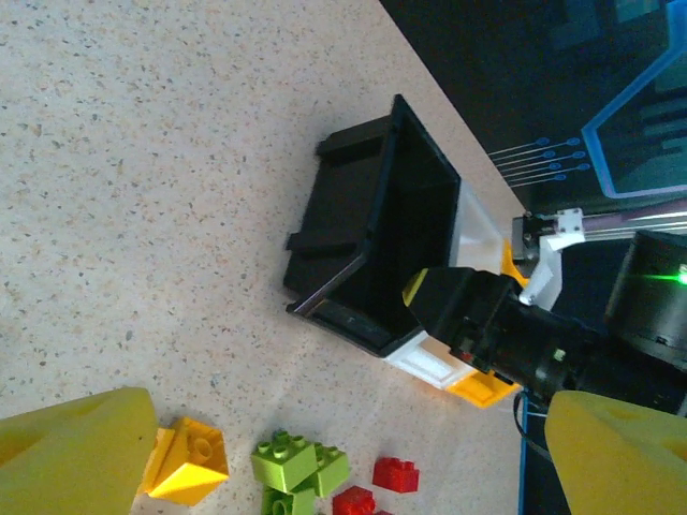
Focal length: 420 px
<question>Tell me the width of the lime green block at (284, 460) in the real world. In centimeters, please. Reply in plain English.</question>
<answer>Maybe 4.1cm.</answer>
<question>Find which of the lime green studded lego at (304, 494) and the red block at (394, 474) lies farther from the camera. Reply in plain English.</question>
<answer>Farther: the red block</answer>
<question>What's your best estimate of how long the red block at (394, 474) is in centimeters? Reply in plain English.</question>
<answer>Around 4.3cm long.</answer>
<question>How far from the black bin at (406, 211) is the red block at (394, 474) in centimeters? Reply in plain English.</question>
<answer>24.4cm or so.</answer>
